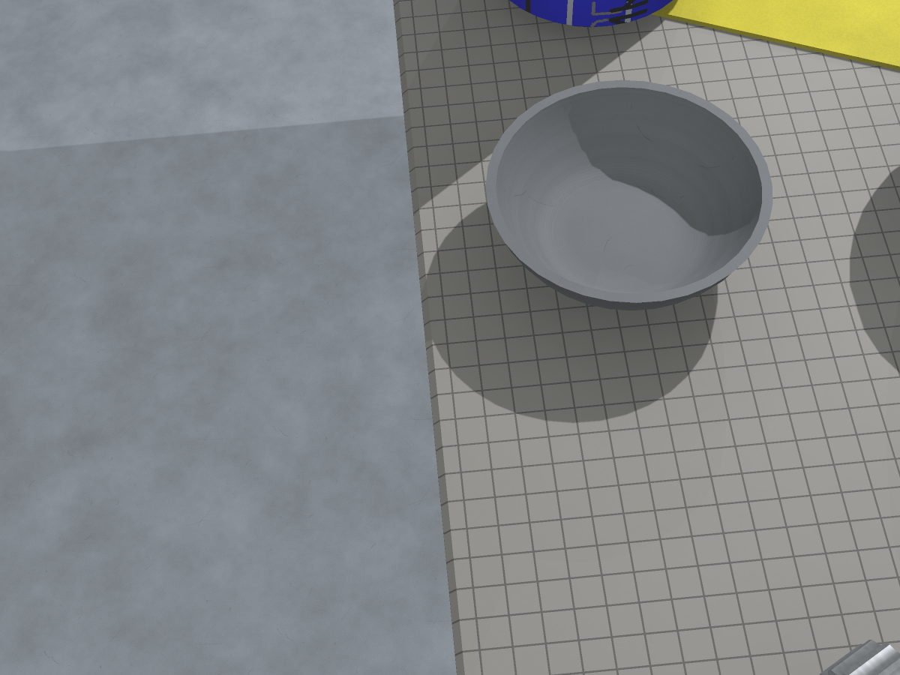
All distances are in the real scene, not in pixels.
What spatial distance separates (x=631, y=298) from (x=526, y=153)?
0.066 meters

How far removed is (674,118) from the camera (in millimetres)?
409

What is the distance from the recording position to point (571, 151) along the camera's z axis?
0.415 m

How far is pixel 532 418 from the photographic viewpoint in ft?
1.237

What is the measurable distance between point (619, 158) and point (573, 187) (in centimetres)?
1.7

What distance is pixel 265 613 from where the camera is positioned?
121.1 cm

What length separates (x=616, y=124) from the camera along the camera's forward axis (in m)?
0.414

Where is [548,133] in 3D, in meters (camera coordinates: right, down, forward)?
(0.030, -0.062, 0.409)

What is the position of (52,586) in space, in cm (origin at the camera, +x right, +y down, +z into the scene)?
(-36.7, 22.9, 123.2)

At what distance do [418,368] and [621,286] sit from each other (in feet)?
3.135

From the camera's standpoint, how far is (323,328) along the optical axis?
4.517 ft

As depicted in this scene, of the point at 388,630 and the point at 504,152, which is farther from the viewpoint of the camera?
the point at 388,630

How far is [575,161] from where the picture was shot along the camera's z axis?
1.364 ft

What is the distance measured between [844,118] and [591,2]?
0.091m

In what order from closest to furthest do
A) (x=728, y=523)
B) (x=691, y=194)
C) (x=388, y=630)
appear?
1. (x=728, y=523)
2. (x=691, y=194)
3. (x=388, y=630)

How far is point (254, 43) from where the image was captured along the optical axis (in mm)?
1603

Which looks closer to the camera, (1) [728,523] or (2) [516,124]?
(1) [728,523]
